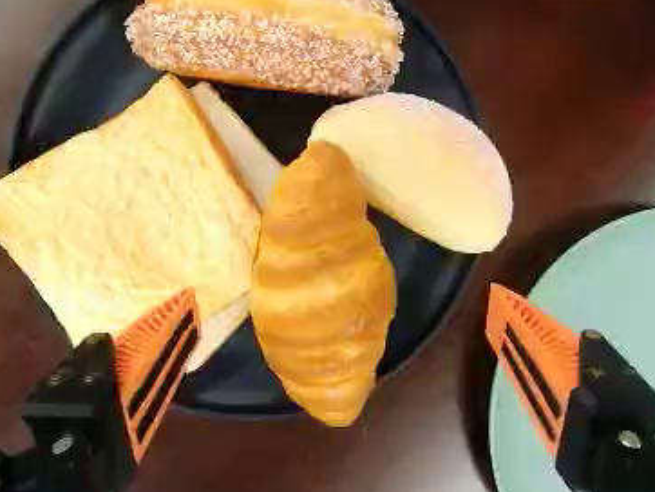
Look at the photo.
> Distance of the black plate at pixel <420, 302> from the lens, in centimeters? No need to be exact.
approximately 26 centimeters
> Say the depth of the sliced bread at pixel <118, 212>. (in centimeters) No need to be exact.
approximately 21 centimeters
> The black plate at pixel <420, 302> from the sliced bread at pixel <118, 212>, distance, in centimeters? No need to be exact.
approximately 17 centimeters
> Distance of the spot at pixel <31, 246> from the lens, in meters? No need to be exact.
approximately 0.20 meters
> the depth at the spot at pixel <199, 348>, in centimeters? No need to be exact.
approximately 23 centimeters
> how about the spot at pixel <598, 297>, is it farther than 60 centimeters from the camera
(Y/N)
N
